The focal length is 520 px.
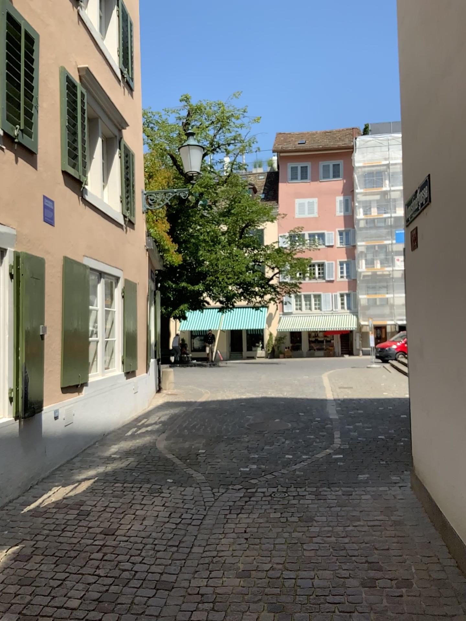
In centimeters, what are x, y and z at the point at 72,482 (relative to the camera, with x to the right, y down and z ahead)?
(-153, 165, 493)

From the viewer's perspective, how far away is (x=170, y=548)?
3646 mm

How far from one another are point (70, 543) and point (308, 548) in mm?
1682

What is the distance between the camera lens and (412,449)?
4.13 meters

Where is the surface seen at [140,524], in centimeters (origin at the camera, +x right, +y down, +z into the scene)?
(-73, 168, 405)

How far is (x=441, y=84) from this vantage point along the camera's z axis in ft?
10.8

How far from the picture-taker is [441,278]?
12.1 ft

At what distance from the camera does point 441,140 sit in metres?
3.38

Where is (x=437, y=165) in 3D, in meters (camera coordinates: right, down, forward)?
(1.36, -0.96, 3.49)

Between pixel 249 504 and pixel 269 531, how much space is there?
562 mm

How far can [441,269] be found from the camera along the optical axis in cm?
369

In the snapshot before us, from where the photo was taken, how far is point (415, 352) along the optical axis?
4035mm

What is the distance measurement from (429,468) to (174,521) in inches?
78.1

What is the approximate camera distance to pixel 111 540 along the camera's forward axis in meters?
3.76

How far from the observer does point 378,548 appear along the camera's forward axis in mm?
3475
